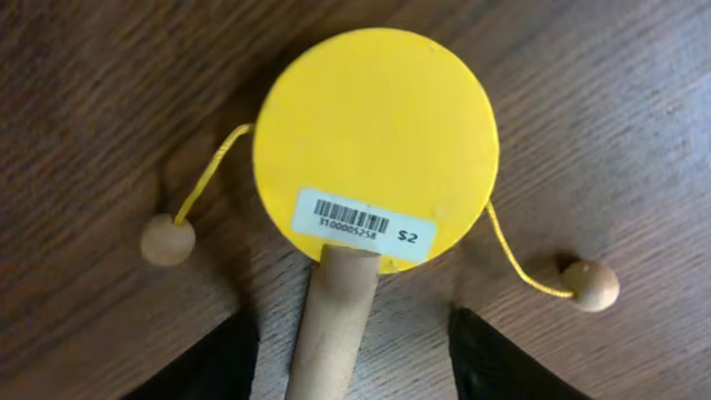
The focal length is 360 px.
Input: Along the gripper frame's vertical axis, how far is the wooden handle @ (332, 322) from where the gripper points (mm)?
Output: In the eye-in-hand camera, the up/down gap between the gripper's aim and the wooden handle @ (332, 322) is 11 mm up.
